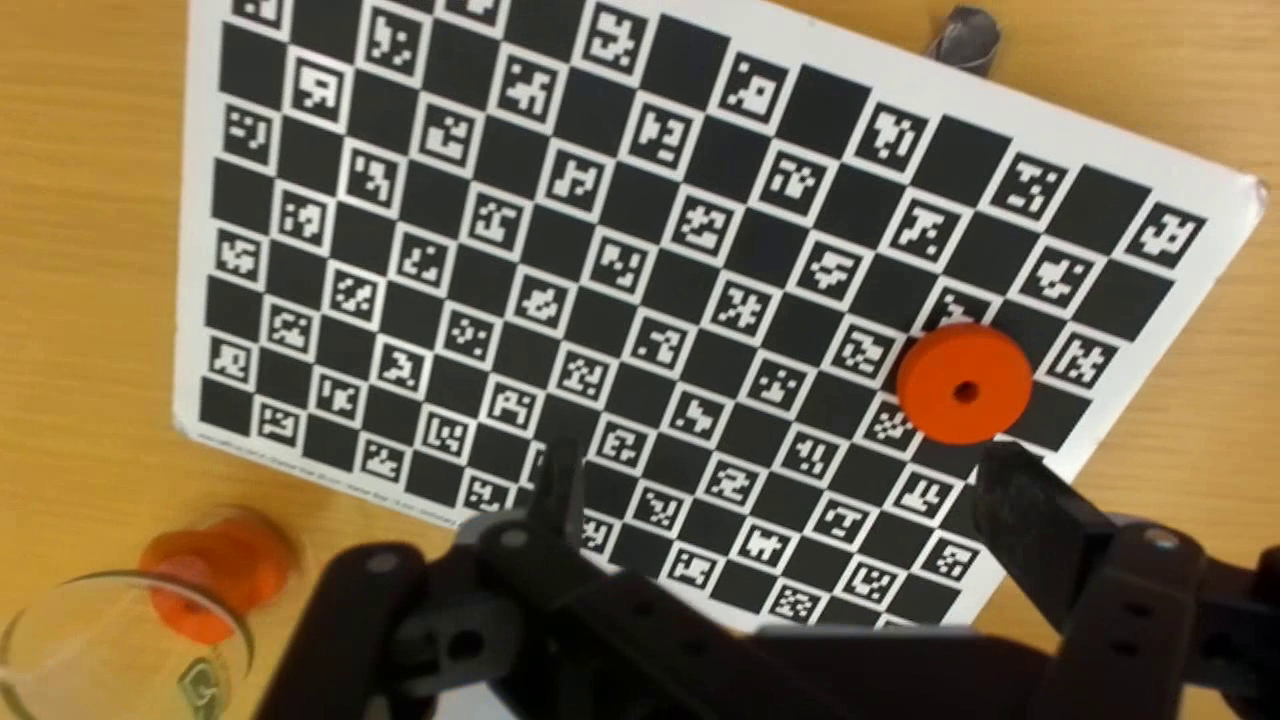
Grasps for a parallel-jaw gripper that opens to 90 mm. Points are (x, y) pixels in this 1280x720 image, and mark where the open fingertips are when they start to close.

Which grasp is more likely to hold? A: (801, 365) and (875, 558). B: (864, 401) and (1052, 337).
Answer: B

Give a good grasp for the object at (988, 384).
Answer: [[867, 419], [1054, 327]]

